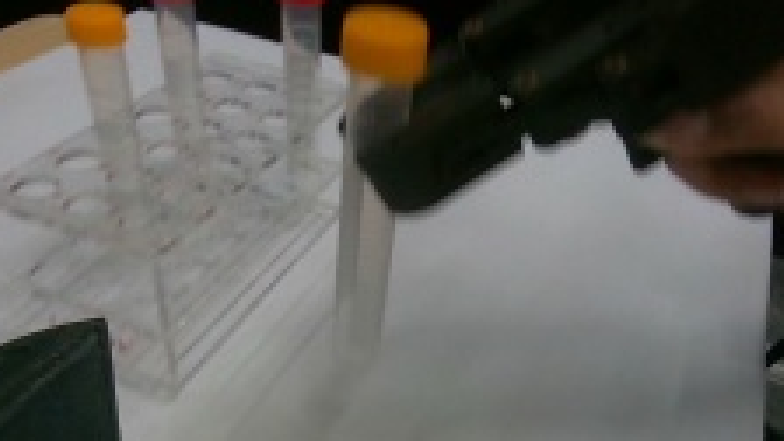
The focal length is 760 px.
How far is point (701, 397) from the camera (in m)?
0.33
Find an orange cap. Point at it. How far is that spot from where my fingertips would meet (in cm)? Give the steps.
Where the fingertips would meet: pixel (482, 366), depth ≈ 11.2 cm
Orange cap: pixel (383, 33), depth ≈ 18.1 cm
Ahead = object depth - fingertip depth = 18.1 - 11.2 = 6.9 cm
Right of the fingertips ≈ -1.7 cm
Down from the fingertips ≈ -7.5 cm
Straight-line distance = √(ahead² + right² + down²) = √(6.9² + (-1.7)² + (-7.5)²) = 10.3 cm
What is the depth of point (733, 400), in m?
0.33
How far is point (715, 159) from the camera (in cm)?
22.8
